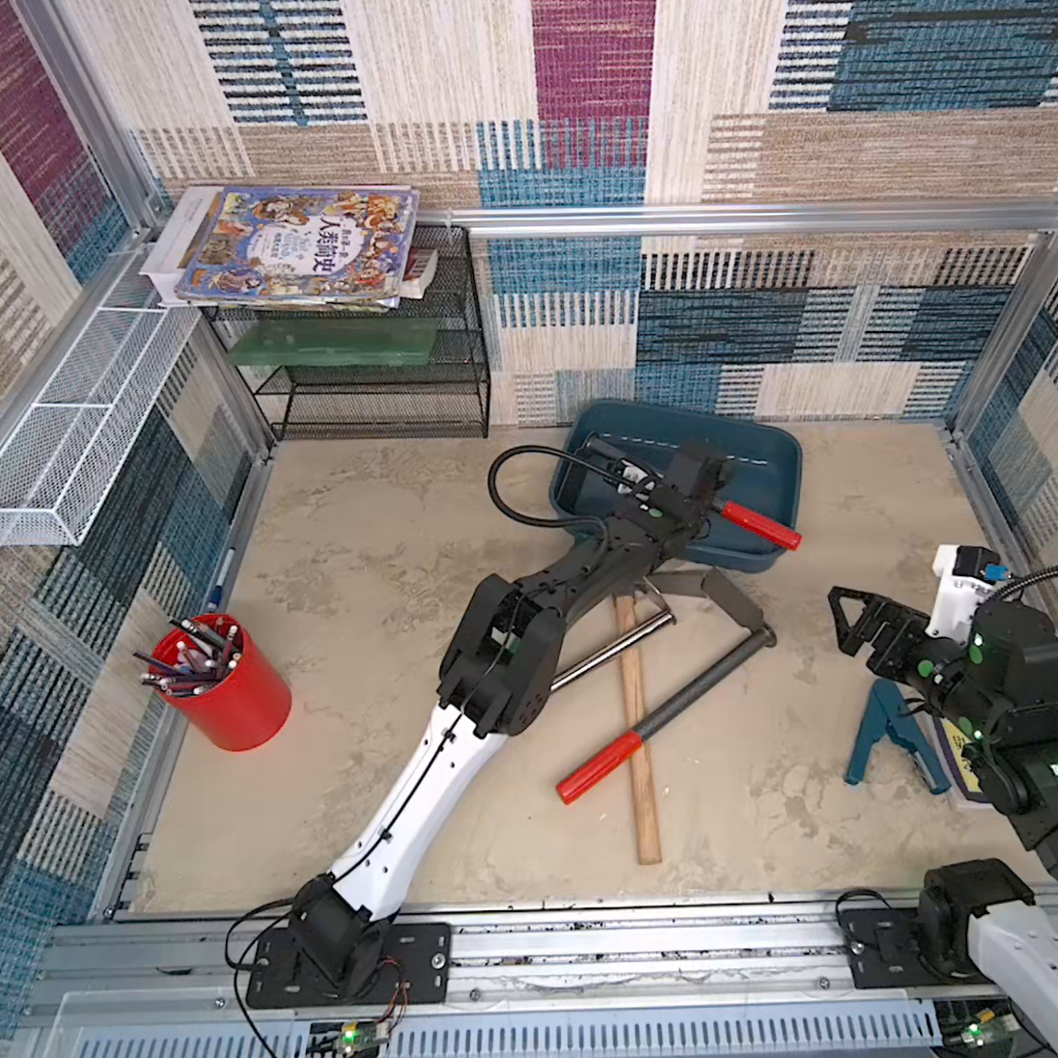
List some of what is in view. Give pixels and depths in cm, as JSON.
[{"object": "black wire shelf rack", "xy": [434, 400], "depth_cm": 121.6}, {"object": "green board on shelf", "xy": [271, 340], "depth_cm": 101.2}]
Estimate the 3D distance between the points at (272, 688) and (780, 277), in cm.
90.8
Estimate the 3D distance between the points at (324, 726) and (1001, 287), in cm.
112.2
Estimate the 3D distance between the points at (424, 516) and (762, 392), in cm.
59.4
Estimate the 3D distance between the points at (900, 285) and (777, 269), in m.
0.186
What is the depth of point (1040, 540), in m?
1.083
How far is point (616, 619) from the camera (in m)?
0.988
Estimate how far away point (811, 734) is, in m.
0.910
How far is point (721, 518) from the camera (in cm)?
102.1
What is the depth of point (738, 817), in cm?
84.7
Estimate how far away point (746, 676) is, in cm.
95.2
